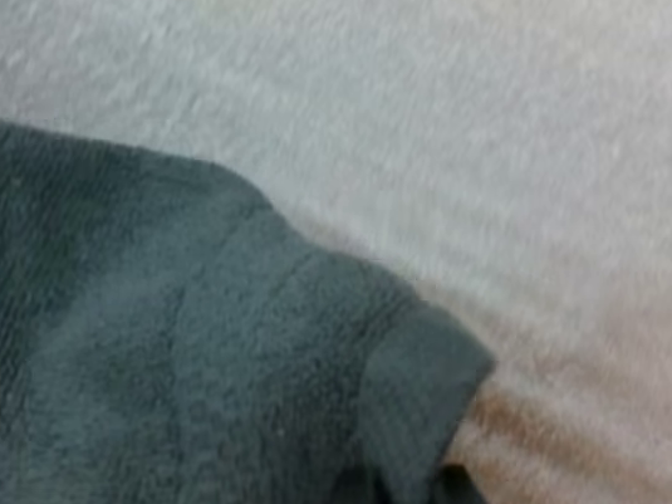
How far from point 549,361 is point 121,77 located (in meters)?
0.26

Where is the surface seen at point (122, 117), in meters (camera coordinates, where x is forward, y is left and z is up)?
(0.394, 0.107, 0.068)

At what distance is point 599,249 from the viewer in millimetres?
383

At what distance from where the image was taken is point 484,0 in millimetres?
417

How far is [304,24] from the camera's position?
0.41 metres

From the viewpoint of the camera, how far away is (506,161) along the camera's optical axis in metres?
0.39

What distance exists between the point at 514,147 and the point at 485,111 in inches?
0.97

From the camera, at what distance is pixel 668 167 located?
395mm

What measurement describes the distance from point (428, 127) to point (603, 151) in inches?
3.61

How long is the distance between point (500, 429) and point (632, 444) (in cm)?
6.4

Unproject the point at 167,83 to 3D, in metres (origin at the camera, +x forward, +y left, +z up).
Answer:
(0.400, 0.086, 0.086)

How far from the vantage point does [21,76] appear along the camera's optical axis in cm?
39.6

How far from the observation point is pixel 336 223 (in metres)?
0.38

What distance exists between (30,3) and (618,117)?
311 mm

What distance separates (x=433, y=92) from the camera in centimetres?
40.3

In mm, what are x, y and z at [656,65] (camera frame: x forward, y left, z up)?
(410, -172, 100)

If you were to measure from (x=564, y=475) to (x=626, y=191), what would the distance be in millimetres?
147

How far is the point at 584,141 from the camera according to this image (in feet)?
1.30
